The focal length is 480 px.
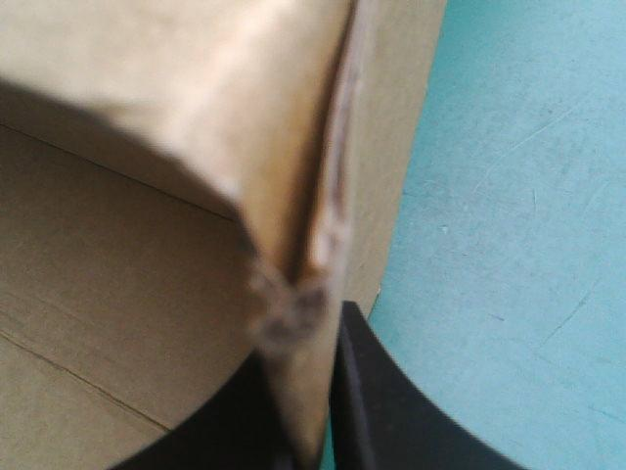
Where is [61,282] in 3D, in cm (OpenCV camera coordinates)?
(-10.8, 3.0, 21.0)

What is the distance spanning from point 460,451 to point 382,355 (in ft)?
0.100

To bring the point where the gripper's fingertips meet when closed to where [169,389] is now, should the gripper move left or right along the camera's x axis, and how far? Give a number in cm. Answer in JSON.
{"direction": "left", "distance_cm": 6.0}

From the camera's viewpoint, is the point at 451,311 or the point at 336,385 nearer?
the point at 336,385

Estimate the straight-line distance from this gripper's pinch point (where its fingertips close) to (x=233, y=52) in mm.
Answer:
105

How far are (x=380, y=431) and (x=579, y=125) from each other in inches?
9.24

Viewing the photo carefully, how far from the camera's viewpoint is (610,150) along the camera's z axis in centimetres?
24.2

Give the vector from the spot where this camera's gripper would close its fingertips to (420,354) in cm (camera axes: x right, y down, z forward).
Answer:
(4.6, 3.1, 9.2)

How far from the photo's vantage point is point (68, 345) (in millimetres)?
209

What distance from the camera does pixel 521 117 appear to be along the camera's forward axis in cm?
25.7

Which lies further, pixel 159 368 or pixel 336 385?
pixel 159 368

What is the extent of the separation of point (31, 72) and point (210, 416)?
173 millimetres

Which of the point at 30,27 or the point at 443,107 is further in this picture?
the point at 443,107

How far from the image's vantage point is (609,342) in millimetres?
206

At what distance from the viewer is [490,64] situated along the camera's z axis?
0.273 m

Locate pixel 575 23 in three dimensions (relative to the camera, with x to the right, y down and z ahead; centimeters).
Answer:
(15.0, -10.7, 27.8)

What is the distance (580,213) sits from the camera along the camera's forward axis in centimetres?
23.1

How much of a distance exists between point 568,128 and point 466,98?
0.176 feet

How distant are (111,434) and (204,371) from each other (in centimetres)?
4.7

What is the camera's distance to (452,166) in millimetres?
250

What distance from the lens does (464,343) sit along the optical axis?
0.697 feet

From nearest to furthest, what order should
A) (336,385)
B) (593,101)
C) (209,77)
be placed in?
(336,385), (209,77), (593,101)

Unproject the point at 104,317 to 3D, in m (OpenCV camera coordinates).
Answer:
(-0.088, 0.045, 0.206)

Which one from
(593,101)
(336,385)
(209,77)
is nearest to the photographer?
(336,385)

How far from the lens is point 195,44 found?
176mm

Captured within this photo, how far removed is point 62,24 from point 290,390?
0.171 m

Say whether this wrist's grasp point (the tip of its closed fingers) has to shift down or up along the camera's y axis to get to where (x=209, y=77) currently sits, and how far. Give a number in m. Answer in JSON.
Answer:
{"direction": "up", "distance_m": 0.080}
